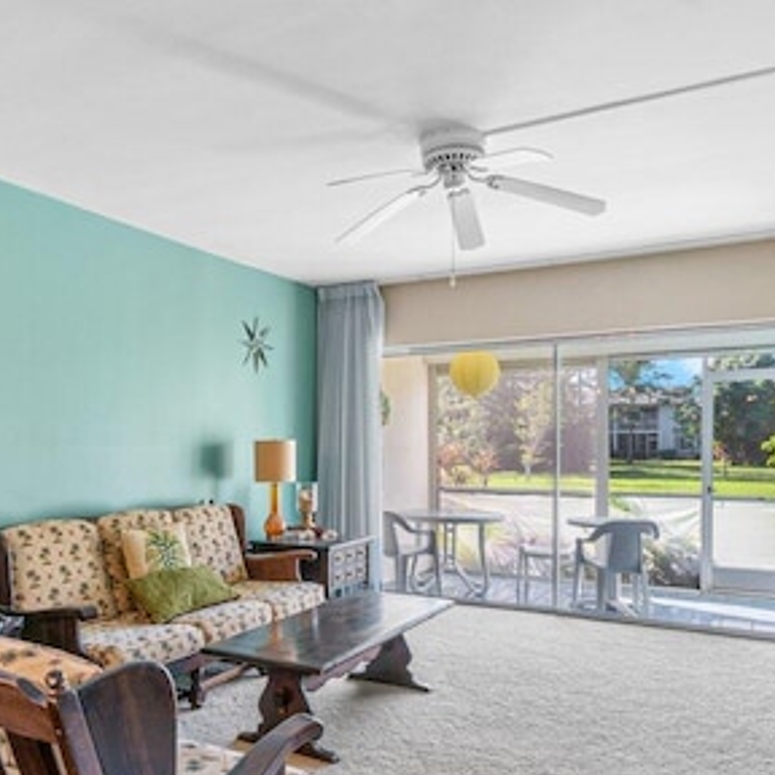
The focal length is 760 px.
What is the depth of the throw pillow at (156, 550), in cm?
404.7
